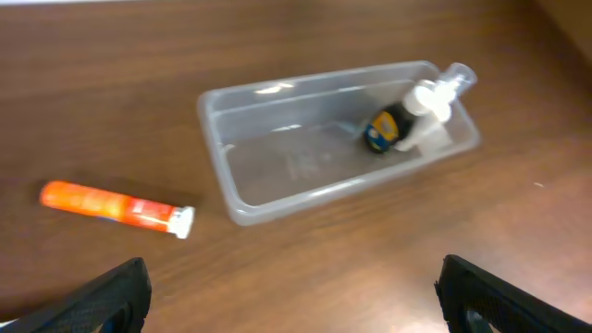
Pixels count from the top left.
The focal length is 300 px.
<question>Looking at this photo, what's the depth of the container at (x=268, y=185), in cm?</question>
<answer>38.1 centimeters</answer>
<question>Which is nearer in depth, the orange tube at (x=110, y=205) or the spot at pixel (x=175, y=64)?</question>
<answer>the orange tube at (x=110, y=205)</answer>
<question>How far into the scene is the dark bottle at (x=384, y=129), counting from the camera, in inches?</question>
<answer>15.9 inches</answer>
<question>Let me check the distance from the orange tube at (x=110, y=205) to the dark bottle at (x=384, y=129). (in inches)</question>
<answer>13.2 inches</answer>
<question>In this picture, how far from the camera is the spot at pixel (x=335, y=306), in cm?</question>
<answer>34.3 centimeters</answer>
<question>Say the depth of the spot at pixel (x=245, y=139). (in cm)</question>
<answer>39.5 centimeters</answer>
